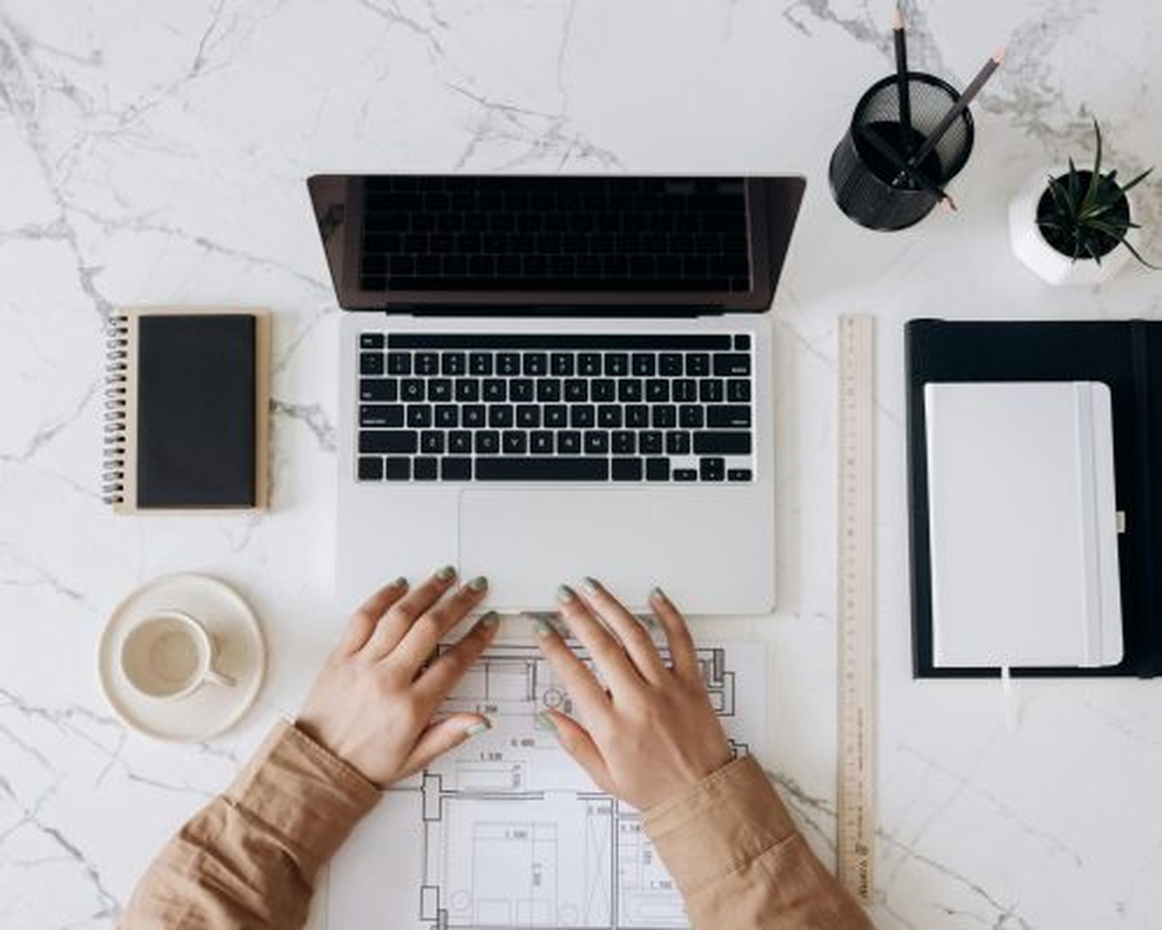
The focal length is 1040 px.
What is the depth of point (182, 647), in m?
0.945
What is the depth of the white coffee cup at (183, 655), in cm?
92.5
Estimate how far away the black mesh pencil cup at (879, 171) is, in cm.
90.0
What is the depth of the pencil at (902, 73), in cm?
87.0
